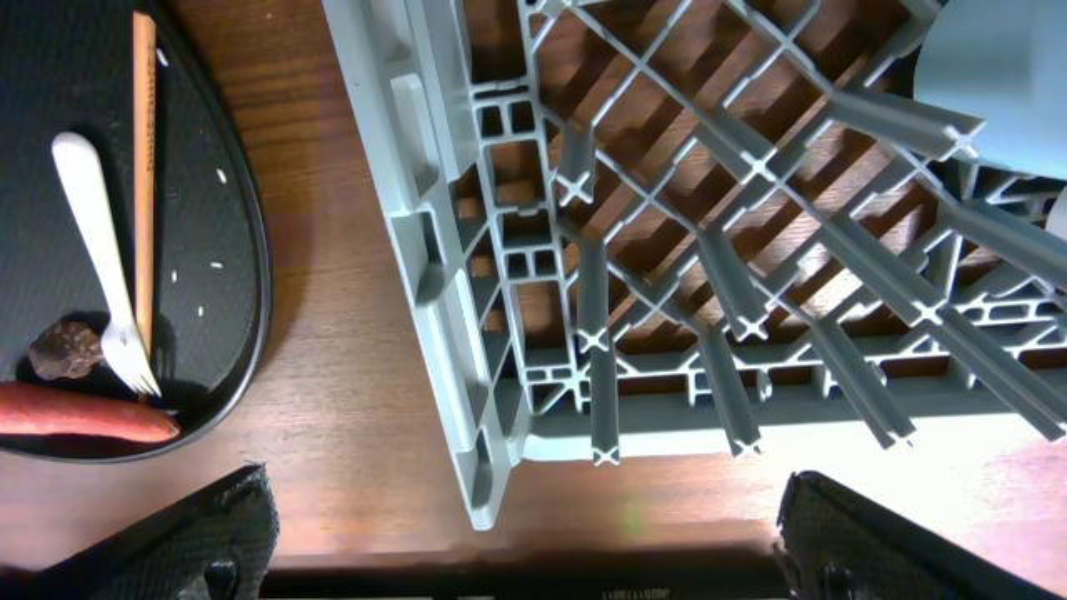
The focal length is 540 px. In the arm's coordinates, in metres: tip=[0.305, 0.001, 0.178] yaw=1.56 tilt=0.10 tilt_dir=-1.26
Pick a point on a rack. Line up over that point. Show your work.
Rack: pixel (500, 250)
Going straight down, the gripper lands at: (568, 201)
Gap right in the image ≈ -0.031 m
Gap up in the image ≈ -0.020 m
Image right, in the arm's axes = (cos(yaw), sin(yaw)) = (cos(1.56), sin(1.56)) = (0.011, 1.000)
Image up, in the arm's axes = (-sin(yaw), cos(yaw)) = (-1.000, 0.011)
Move = gap right · image right + gap up · image up = -0.031 · (0.011, 1.000) + (-0.020) · (-1.000, 0.011) = (0.020, -0.031) m
New position = tip + move = (0.305, 0.001) + (0.020, -0.031) = (0.325, -0.030) m
Length of the move = √(0.020² + (-0.031)²) = 0.037 m
Lined up already (within 0.02 m)? 0.037 ≥ 0.02, so no
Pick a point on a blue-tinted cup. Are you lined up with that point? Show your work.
Blue-tinted cup: pixel (999, 67)
Going straight down, the gripper lands at: (568, 201)
Gap right in the image ≈ 0.131 m
Gap up in the image ≈ 0.064 m
Image right, in the arm's axes = (cos(yaw), sin(yaw)) = (cos(1.56), sin(1.56)) = (0.011, 1.000)
Image up, in the arm's axes = (-sin(yaw), cos(yaw)) = (-1.000, 0.011)
Move = gap right · image right + gap up · image up = 0.131 · (0.011, 1.000) + 0.064 · (-1.000, 0.011) = (-0.063, 0.132) m
New position = tip + move = (0.305, 0.001) + (-0.063, 0.132) = (0.242, 0.133) m
Length of the move = √((-0.063)² + 0.132²) = 0.146 m
Lined up (within 0.02 m)? 0.146 ≥ 0.02, so no
